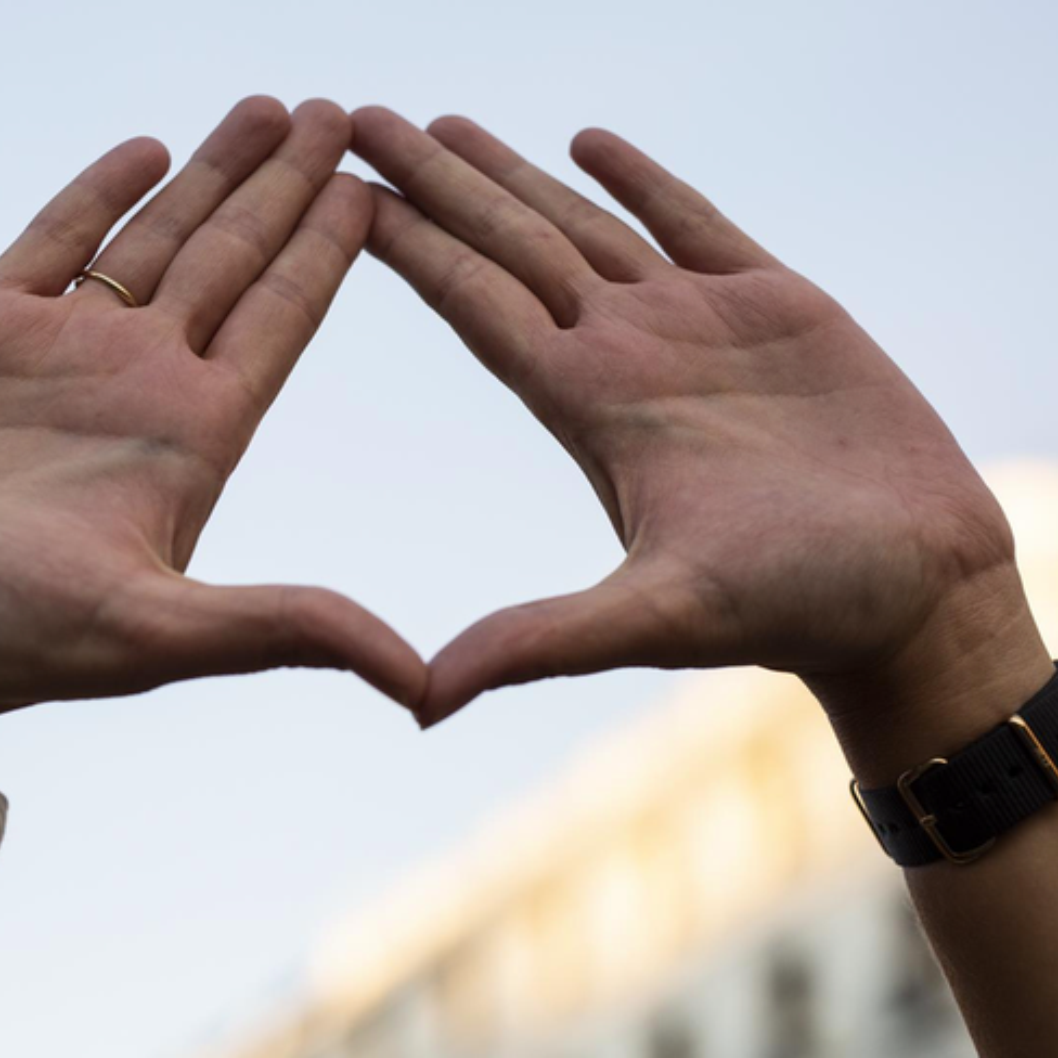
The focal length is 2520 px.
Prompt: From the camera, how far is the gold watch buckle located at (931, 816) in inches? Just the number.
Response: 21.3

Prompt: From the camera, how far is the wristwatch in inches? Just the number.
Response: 21.1

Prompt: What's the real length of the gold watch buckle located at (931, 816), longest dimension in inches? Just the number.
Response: 0.9

